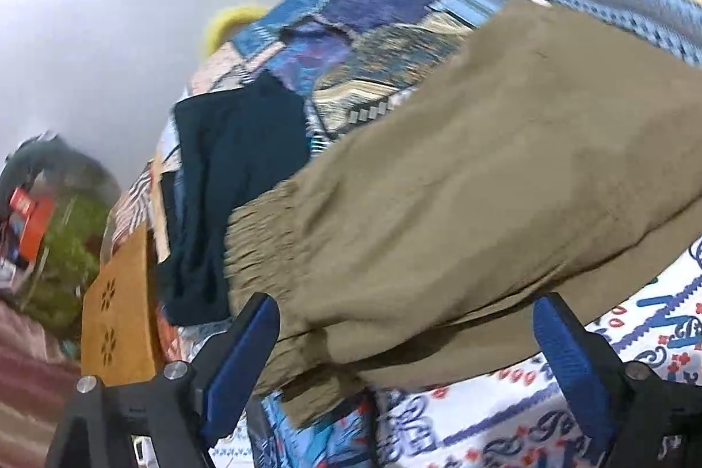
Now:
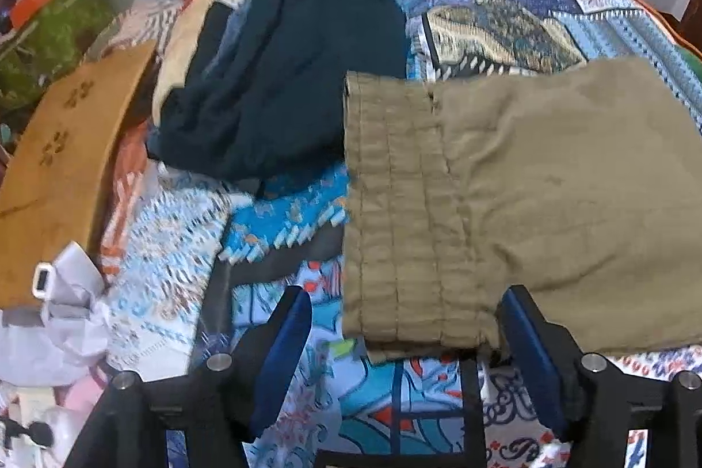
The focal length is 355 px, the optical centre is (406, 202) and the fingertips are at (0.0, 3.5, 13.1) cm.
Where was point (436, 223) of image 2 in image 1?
[287, 296]
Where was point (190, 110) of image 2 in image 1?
[174, 279]
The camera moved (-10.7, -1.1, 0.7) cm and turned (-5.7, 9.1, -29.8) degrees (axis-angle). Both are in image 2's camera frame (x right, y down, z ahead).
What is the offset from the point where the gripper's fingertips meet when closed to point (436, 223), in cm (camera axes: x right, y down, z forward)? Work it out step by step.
In image 1: (287, 296)
Lens distortion: small
Corrected for the turn = (287, 296) rotated by (5.7, -9.1, 29.8) degrees = (200, 176)
Shift in x = 200 - 436 = -236 px
Pixels from centre = 200 - 406 = -206 px
Depth = (focal length * move right - pixels from centre * move ahead) / shift = (355 * (-10.7) - (-206) * 0.7) / (-236) = (-3798.5 - (-144.2)) / (-236) = -3654.3 / (-236) = 15.5 cm
Right of the camera = (x - centre x) * depth / focal length = (436 - 406) * 15.5 / 355 = 1.3 cm
Down from the camera = (y - centre y) * depth / focal length = (223 - 202) * 15.5 / 355 = 0.9 cm
From the fingertips = (right, down, depth) - fingertips = (1.3, 0.9, 15.5) - (0.0, 3.5, 13.1) = (1.3, -2.6, 2.4) cm
If I closed now, would that point be between the fingertips? no
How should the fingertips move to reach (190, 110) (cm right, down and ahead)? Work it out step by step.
In image 1: (174, 279)
Lens distortion: too large to triangulate
Estimated depth ≈ 27.1 cm
Right of the camera ≈ -19.7 cm
Down from the camera ≈ -8.4 cm
From the fingertips = (right, down, depth) - fingertips = (-19.7, -8.4, 27.1) - (0.0, 3.5, 13.1) = (-19.7, -11.9, 14.0) cm
If I closed now, would that point be between the fingertips? no
